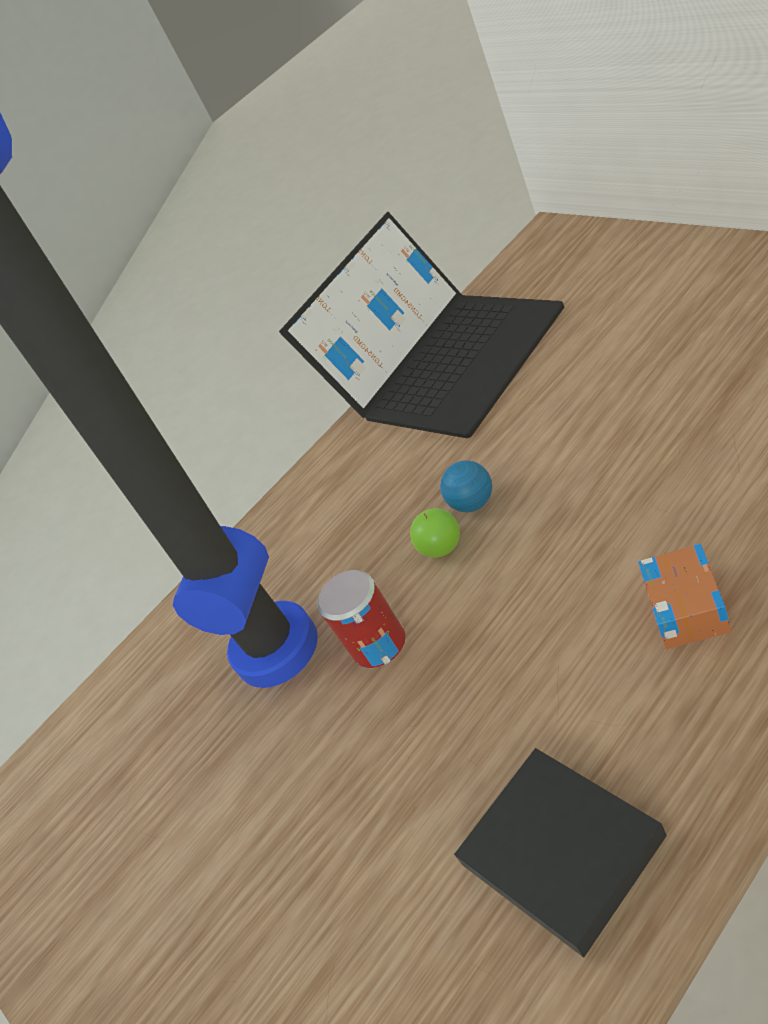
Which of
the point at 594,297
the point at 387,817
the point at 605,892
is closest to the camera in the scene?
the point at 605,892

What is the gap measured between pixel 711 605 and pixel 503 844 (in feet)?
1.070

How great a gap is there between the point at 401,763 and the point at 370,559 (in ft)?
1.071

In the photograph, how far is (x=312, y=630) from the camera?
4.037ft

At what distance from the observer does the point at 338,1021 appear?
90.0cm

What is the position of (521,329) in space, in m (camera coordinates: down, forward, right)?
(-0.290, 1.509, 0.218)

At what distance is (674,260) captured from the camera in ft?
4.907

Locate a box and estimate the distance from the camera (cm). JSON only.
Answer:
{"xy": [684, 596], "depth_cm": 101.2}

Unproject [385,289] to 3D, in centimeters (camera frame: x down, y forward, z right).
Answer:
(-36.7, 156.7, 0.2)

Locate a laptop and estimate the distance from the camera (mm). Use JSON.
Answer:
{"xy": [414, 337], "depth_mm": 1584}

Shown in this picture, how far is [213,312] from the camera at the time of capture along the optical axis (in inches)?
154.11

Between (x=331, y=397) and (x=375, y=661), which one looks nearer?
(x=375, y=661)

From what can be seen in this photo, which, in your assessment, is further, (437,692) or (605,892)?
(437,692)

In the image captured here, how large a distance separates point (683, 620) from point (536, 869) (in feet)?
0.982

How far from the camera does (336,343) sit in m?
1.507

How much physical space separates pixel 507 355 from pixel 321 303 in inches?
11.98

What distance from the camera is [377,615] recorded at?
44.13 inches

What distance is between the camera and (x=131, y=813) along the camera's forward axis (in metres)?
1.168

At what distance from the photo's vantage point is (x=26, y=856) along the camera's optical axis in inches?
46.74
